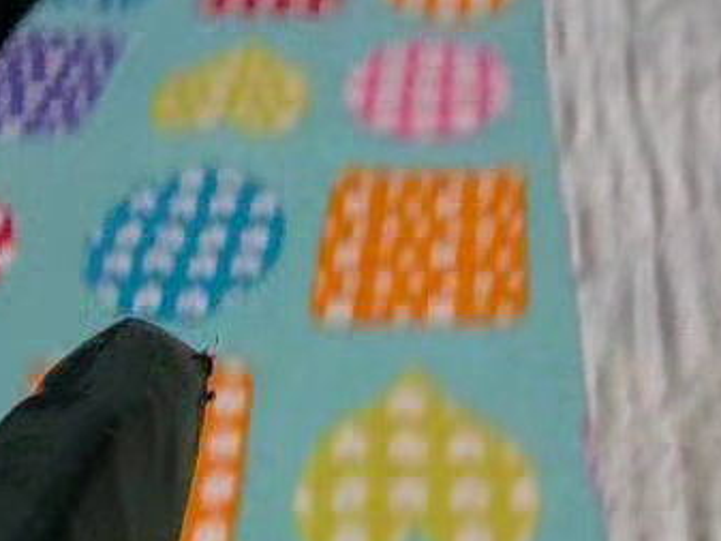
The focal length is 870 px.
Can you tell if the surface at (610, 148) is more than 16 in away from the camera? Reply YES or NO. YES
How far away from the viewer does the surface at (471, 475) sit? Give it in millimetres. 452 mm
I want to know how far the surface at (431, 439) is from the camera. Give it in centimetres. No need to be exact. 47 cm
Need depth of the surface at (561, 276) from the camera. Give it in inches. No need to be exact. 22 in
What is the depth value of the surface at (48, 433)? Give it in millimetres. 74 mm
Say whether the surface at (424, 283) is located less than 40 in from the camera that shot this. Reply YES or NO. YES
